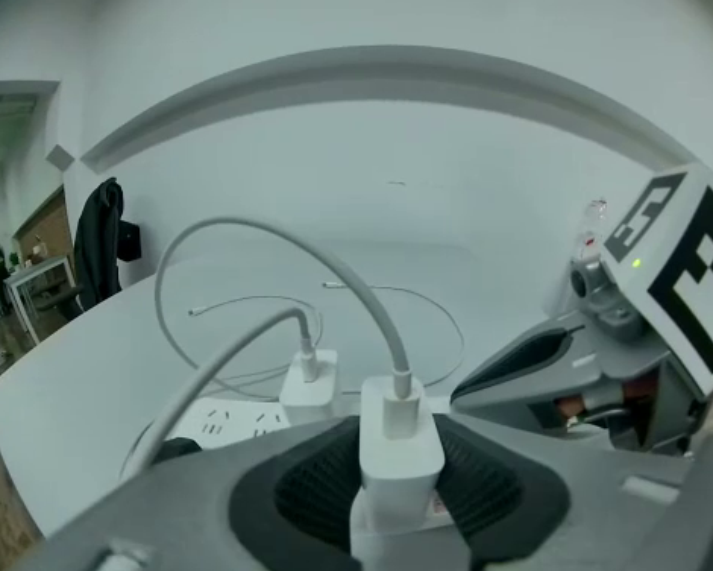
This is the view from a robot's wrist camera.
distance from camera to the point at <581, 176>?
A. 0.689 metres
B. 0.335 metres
A
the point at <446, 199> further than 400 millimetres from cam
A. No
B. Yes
B
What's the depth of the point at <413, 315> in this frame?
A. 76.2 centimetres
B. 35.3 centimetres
B
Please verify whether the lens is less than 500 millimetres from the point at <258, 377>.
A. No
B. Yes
B
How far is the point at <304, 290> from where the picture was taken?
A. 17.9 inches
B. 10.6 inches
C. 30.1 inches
A
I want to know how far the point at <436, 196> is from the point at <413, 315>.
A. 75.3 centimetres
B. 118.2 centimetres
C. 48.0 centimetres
A
